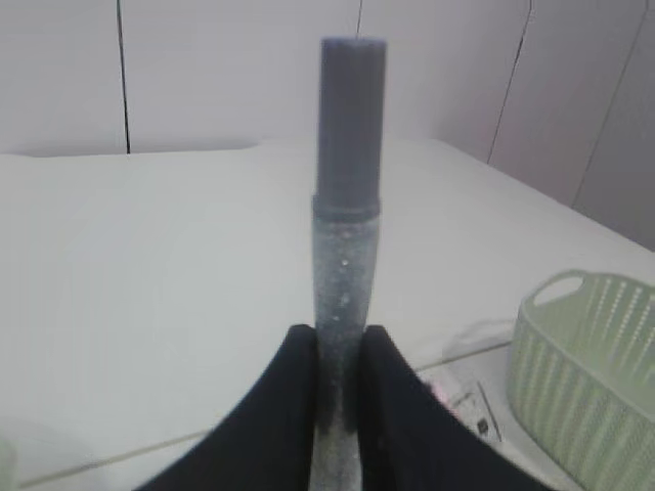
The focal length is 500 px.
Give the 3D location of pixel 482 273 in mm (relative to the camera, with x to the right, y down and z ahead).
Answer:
(182, 53, 594)

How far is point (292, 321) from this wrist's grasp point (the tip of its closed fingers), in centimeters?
35.8

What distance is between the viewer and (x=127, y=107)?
0.800 metres

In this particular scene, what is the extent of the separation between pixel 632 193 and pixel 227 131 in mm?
963

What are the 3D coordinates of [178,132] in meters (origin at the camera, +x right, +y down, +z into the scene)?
(-0.251, -0.162, 0.850)

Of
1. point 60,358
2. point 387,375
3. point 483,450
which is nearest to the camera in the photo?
point 483,450

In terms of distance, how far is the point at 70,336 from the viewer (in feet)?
1.386

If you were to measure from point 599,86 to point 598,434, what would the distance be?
1.113 m

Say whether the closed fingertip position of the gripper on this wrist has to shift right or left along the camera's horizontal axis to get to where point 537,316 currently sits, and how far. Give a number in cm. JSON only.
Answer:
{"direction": "right", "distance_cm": 16.7}

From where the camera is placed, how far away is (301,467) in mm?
83

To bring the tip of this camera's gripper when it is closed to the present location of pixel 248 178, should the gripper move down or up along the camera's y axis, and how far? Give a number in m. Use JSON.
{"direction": "up", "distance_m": 0.112}

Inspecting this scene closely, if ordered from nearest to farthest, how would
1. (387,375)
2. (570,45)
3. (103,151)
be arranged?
1. (387,375)
2. (103,151)
3. (570,45)

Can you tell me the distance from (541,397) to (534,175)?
1.008m

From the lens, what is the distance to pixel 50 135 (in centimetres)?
77.1

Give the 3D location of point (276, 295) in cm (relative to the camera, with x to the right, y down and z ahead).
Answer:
(-5.1, 6.7, 50.7)

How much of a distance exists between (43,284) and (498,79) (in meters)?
0.951

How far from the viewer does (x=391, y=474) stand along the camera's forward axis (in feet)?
0.231

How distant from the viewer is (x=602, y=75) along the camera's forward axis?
119.8 centimetres

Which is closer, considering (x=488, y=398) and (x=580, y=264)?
(x=488, y=398)

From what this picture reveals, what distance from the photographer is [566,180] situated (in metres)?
1.319

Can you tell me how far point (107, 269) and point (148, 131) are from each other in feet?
1.246

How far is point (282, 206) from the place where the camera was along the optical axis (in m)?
0.696

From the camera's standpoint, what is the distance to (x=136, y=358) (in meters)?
0.409

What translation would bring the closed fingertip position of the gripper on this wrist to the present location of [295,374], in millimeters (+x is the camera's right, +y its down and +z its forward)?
(-9, -8, -27)

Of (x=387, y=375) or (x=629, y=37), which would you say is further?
(x=629, y=37)

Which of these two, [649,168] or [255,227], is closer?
[255,227]

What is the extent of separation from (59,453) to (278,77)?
694 mm
